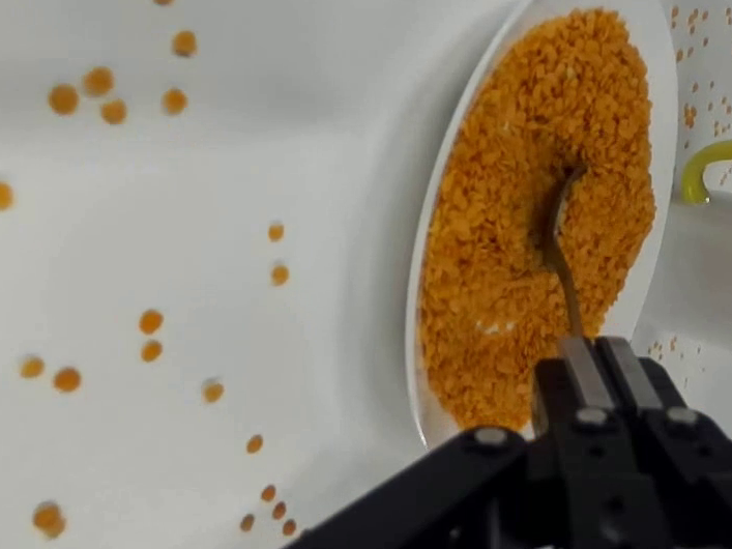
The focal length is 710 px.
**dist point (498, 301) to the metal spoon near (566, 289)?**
29 mm.

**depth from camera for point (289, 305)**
171 mm.

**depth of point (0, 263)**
121 mm.

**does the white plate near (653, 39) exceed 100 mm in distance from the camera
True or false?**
True.

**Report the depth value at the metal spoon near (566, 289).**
240 mm.

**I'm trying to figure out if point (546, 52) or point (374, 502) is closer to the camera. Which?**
Point (374, 502).

